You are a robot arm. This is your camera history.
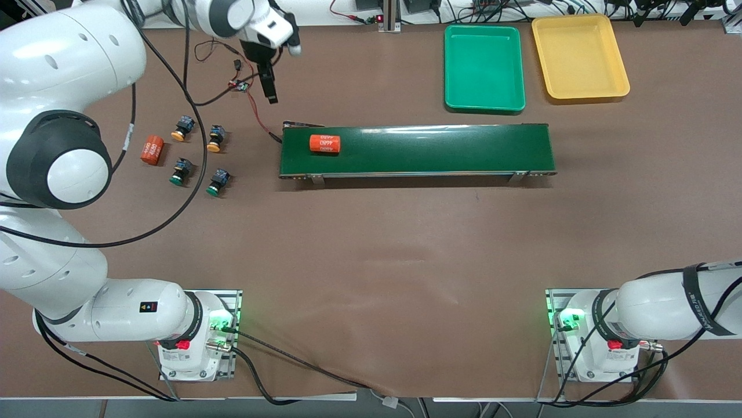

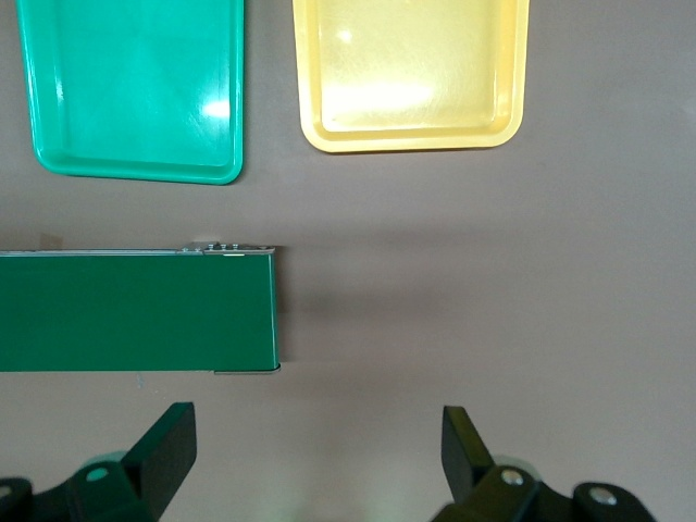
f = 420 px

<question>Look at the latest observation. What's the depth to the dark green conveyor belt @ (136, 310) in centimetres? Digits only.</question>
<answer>50.7</answer>
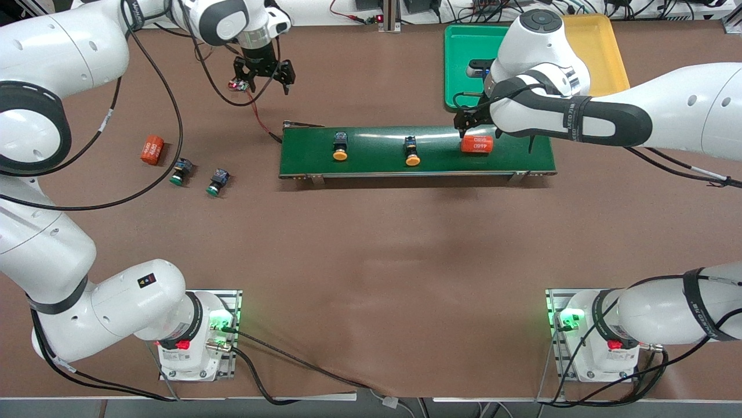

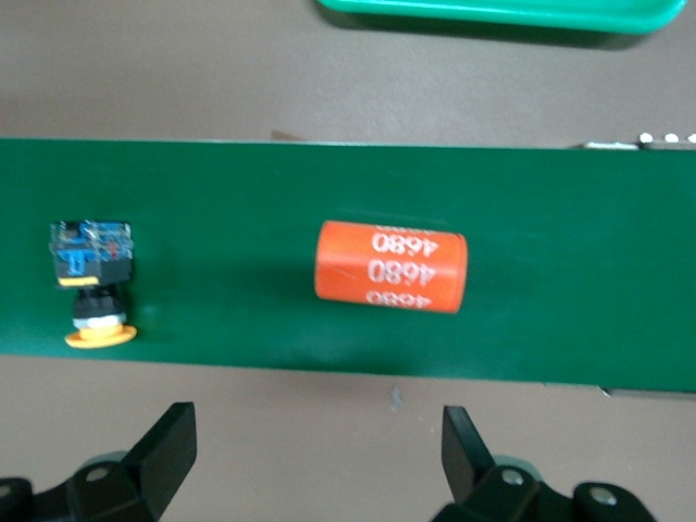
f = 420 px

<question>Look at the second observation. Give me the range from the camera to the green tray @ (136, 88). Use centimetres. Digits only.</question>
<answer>51.3</answer>
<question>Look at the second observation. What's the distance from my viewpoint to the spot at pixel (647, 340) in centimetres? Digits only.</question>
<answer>59.6</answer>
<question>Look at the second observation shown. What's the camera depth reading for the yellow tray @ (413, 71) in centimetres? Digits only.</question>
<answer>51.0</answer>
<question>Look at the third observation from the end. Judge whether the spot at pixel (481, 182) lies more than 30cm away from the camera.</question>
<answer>Yes.</answer>
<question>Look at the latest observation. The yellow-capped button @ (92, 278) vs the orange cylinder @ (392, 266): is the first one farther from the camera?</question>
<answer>Yes.</answer>
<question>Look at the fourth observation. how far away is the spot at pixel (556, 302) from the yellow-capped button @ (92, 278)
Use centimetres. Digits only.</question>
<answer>29.0</answer>
